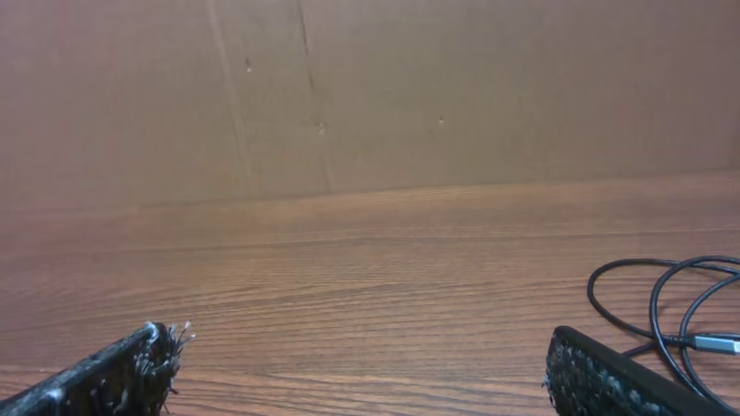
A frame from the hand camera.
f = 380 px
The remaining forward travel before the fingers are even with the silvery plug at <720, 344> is 5.1 in.
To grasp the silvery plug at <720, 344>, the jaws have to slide right.
